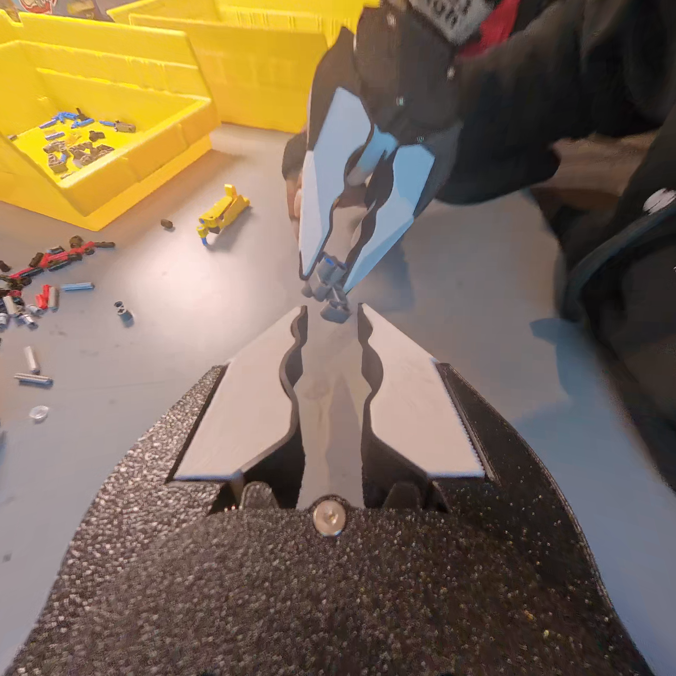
What's the depth of the point at x=448, y=277 in this frame? Give it in metres. Round it.

around 0.24 meters

Depth comparison between the point at x=60, y=189 and the point at x=74, y=369: which is farther?

the point at x=60, y=189

Compute the depth of the point at x=593, y=189 in camera coordinates. Give it in metres. Round it.

around 0.31 meters

Kindly provide the distance between the grey counter @ x=183, y=329 and the point at x=593, y=189. Give it in metres. Round it.

around 0.44 meters

What is the distance between the camera and the grey counter @ x=183, y=329? Give it in metres. Round it.

around 0.22 meters

Compute the depth of the point at x=506, y=300 in camera coordinates. Give it in metres. Round it.

around 0.23 meters

